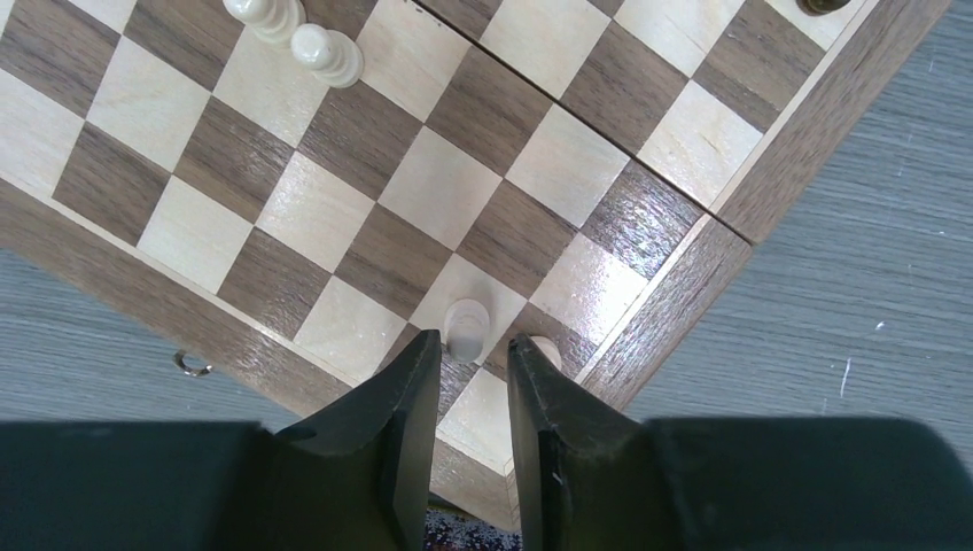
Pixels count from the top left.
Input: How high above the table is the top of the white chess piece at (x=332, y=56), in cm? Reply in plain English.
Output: It reaches 5.3 cm.
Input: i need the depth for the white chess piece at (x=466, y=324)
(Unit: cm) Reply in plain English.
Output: About 16.5 cm from the camera.
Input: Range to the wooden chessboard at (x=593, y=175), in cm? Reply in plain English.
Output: Looks like 16.2 cm.
